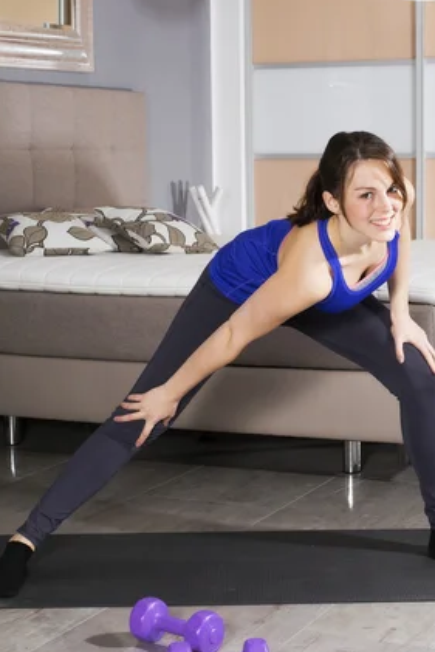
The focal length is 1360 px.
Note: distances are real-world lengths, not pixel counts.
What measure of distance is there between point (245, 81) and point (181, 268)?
9.05 feet

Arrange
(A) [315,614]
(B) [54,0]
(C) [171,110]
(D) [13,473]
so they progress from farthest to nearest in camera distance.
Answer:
(C) [171,110] → (B) [54,0] → (D) [13,473] → (A) [315,614]

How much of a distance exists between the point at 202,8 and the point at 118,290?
2975 mm

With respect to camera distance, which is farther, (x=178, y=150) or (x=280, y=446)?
(x=178, y=150)

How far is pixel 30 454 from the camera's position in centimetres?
420

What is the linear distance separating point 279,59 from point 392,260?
3926 mm

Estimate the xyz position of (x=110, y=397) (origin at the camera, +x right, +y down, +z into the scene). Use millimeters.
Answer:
(-309, 206, 3940)

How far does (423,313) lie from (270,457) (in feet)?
2.44

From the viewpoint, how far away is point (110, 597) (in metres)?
2.80

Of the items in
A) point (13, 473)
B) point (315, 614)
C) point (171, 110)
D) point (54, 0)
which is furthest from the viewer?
point (171, 110)

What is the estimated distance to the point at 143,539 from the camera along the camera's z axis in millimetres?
3204

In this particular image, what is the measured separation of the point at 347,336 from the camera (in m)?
2.90

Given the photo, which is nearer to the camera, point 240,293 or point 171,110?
point 240,293

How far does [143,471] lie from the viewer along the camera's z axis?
3.93 metres

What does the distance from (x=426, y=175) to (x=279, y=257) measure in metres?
3.73

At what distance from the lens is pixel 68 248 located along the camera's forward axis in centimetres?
445

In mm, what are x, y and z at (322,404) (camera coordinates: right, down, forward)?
(285, 214, 3674)

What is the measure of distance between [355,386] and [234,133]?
128 inches

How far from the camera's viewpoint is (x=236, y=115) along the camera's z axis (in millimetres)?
6671

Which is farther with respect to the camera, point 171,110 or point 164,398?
point 171,110

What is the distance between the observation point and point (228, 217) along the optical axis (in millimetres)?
6750

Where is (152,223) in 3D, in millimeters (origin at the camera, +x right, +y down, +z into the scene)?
(-217, -341, 4563)

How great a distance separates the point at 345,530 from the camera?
326 cm
